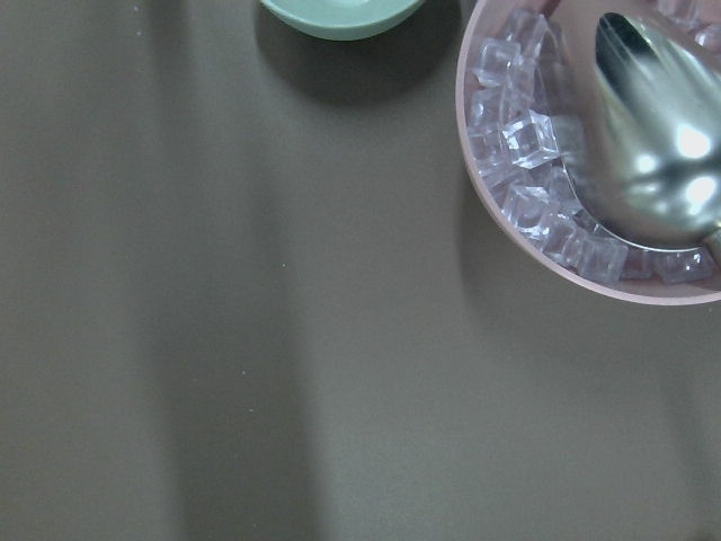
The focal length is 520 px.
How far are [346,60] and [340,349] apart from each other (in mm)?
192

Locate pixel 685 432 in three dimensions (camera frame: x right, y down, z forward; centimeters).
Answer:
(20.8, 10.5, 33.4)

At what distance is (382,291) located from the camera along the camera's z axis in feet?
1.12

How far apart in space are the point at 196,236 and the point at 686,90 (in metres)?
0.29

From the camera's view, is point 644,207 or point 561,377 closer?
point 644,207

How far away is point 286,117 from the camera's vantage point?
0.35m

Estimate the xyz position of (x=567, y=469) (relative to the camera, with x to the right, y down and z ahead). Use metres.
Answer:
(0.132, 0.129, 0.335)

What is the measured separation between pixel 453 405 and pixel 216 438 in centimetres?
15.6

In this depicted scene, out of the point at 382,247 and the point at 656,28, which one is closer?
the point at 656,28

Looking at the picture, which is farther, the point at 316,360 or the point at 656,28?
the point at 316,360

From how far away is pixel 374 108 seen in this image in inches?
13.60

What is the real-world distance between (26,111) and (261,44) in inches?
6.52

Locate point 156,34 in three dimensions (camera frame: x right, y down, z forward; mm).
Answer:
(-139, -158, 350)

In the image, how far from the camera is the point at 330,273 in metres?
0.34

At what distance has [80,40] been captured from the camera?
13.83 inches

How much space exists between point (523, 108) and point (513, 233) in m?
0.08

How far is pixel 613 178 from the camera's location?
256 mm

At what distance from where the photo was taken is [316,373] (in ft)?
1.12

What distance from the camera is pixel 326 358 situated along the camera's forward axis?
1.119 ft

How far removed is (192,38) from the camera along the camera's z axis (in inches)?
13.76

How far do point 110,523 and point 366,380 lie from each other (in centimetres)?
19.3
